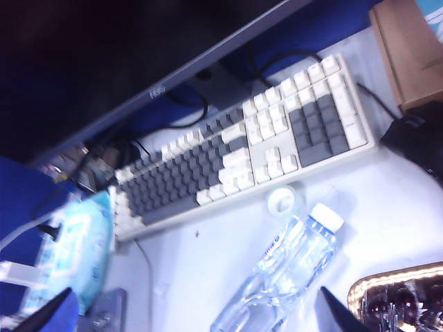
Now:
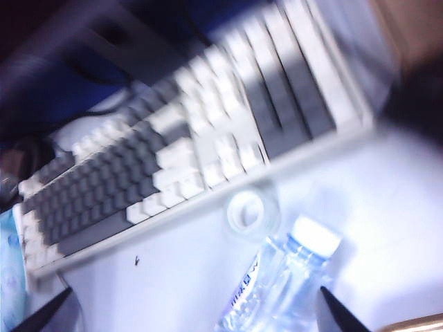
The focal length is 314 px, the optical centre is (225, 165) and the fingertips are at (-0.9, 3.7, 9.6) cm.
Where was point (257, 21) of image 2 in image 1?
[302, 71]
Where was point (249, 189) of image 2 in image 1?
[285, 187]
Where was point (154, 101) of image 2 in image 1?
[225, 121]
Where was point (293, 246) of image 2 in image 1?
[310, 222]
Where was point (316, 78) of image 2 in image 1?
[339, 113]
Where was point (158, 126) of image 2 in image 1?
[226, 139]
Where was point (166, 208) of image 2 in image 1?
[225, 195]
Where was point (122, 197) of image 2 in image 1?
[194, 185]
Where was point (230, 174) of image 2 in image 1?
[273, 175]
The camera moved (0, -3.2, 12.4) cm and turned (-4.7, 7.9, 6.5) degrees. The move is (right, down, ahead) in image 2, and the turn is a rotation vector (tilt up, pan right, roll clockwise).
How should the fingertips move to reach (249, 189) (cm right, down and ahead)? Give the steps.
Match in image 1: (285, 187)
Lens distortion: small
Without the rotation = (285, 187) rotated by (4.7, -7.9, -6.5) degrees = (242, 157)
Parallax in y = 157 − 189 = -32 px
Pixels from centre = 157 − 165 = -8 px
Depth = (focal length × move down − pixels from centre × move ahead) / parallax = (314 × (-3.2) − (-8) × 12.4) / (-32) = (-1004.8 − (-99.2)) / (-32) = -905.6 / (-32) = 28.3 cm
Right of the camera = (x − centre x) × depth / focal length = (249 − 225) × 28.3 / 314 = 2.2 cm
Down from the camera = (y − centre y) × depth / focal length = (189 − 165) × 28.3 / 314 = 2.2 cm
Offset = (right, down, depth) − fingertips = (2.2, 2.2, 28.3) − (-0.9, 3.7, 9.6) = (3.1, -1.5, 18.7) cm
Between the fingers? no
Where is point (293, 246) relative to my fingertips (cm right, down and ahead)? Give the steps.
Match in image 1: (310, 222)
Lens distortion: small
Without the rotation = (310, 222) rotated by (4.7, -7.9, -6.5) degrees = (269, 187)
Parallax in y = 187 − 246 = -59 px
Pixels from centre = 187 − 165 = 22 px
Depth = (focal length × move down − pixels from centre × move ahead) / parallax = (314 × (-3.2) − 22 × 12.4) / (-59) = (-1004.8 − 272.8) / (-59) = -1277.6 / (-59) = 21.7 cm
Right of the camera = (x − centre x) × depth / focal length = (293 − 225) × 21.7 / 314 = 4.7 cm
Down from the camera = (y − centre y) × depth / focal length = (246 − 165) × 21.7 / 314 = 5.6 cm
Offset = (right, down, depth) − fingertips = (4.7, 5.6, 21.7) − (-0.9, 3.7, 9.6) = (5.6, 1.9, 12.1) cm
Between the fingers? no
